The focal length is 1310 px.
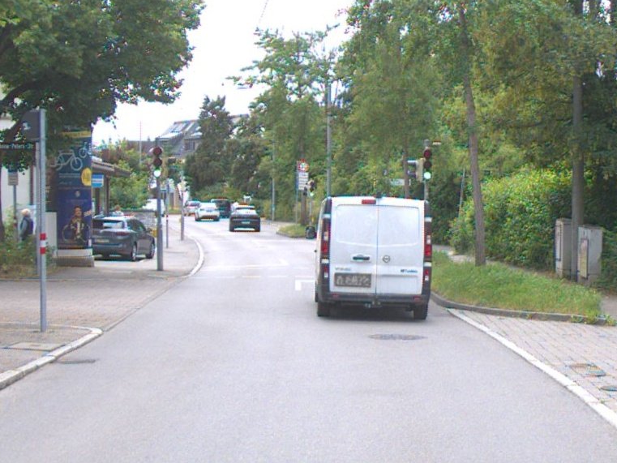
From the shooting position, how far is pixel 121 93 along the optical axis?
3356 centimetres

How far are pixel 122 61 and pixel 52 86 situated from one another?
2.50 meters

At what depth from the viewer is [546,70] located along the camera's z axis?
30.6 metres

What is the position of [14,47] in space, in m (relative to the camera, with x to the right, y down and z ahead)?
(-7.05, -4.24, 32.45)

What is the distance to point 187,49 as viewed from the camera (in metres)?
32.8

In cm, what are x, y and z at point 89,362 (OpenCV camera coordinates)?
(-245, 139, 1499)

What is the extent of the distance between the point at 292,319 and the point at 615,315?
5400 mm

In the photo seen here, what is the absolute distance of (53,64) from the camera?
114 feet

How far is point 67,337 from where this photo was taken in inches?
681

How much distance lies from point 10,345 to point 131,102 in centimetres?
1814

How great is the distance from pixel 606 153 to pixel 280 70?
2018 inches

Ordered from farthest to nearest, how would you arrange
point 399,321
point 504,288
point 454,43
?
point 454,43
point 504,288
point 399,321

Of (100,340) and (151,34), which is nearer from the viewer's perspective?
(100,340)

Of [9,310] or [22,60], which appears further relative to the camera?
[22,60]

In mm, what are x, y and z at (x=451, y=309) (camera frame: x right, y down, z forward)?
(2591, 1352, 23672)

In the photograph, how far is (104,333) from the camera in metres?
18.6

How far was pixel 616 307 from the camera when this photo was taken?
924 inches

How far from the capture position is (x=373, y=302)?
20.5 meters

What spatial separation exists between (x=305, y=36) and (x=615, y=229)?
47.3 metres

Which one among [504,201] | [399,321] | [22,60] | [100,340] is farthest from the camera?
[504,201]

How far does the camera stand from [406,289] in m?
20.6

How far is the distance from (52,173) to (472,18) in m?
15.1

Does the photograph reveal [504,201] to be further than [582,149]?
Yes
